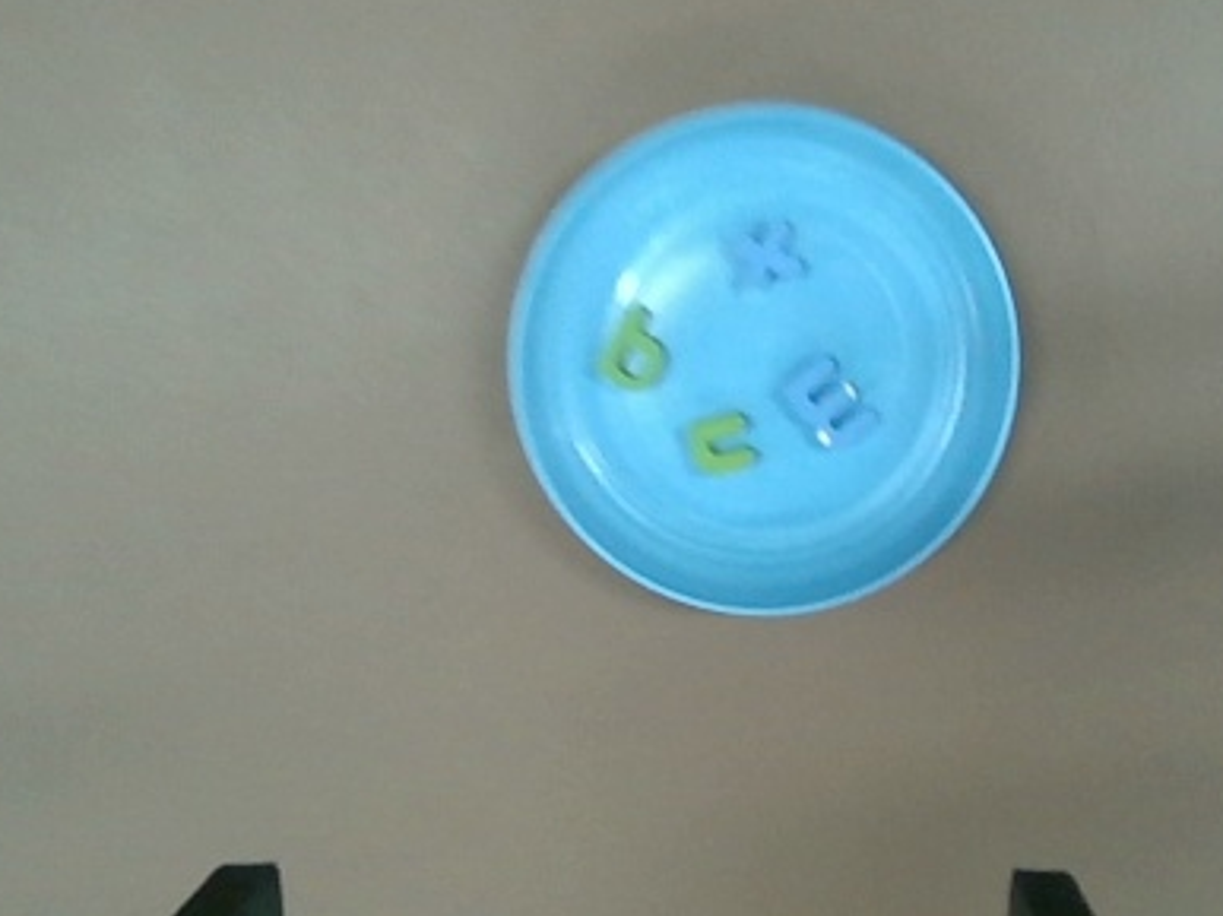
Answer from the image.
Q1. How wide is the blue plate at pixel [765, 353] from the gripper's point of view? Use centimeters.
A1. Around 20.1 centimeters.

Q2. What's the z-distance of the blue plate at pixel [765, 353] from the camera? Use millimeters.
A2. Around 503 millimeters.

